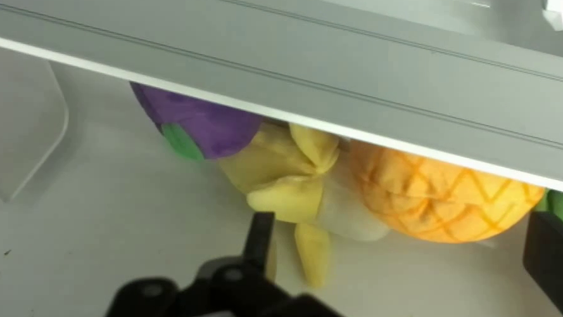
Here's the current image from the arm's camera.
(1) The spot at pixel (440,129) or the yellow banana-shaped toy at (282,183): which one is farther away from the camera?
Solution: yellow banana-shaped toy at (282,183)
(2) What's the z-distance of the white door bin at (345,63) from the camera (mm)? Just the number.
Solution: 218
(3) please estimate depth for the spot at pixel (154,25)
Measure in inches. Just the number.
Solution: 8.9
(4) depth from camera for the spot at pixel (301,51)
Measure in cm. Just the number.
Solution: 22.2
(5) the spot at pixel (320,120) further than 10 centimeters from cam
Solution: Yes
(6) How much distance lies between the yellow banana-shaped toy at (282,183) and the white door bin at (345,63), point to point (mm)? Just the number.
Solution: 99
